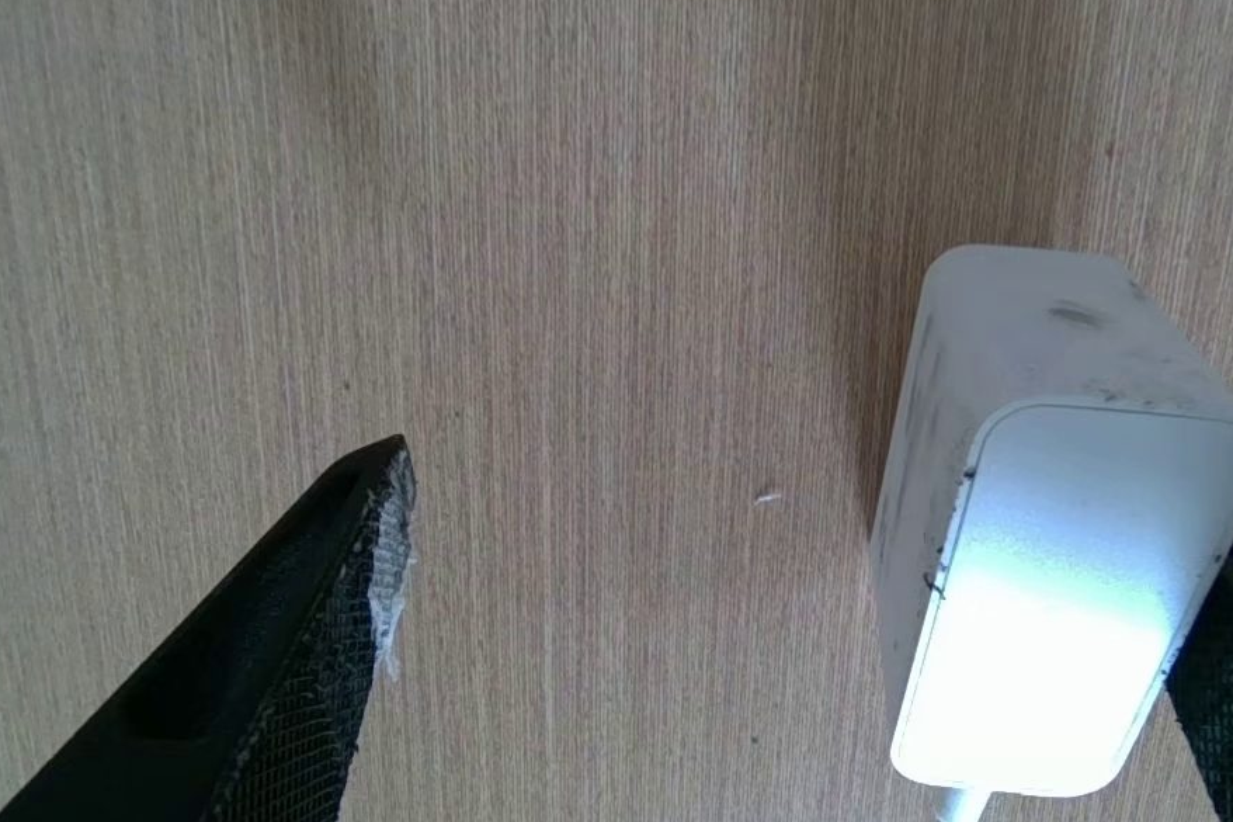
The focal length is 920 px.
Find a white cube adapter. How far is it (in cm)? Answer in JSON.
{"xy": [1079, 447], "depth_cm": 8.7}
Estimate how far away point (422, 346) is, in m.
0.142
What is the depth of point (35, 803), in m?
0.066
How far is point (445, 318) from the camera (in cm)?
14.1
